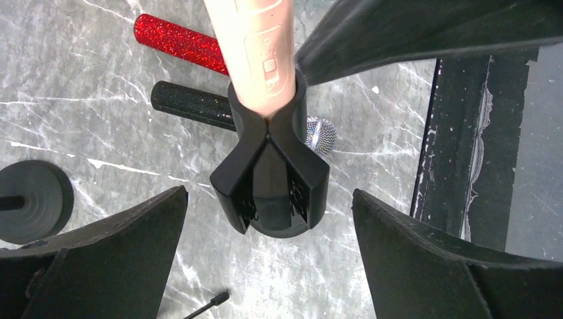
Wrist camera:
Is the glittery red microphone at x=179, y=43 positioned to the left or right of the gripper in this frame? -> The answer is left.
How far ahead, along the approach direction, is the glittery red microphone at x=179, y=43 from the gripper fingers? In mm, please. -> About 263 millimetres, forward only.
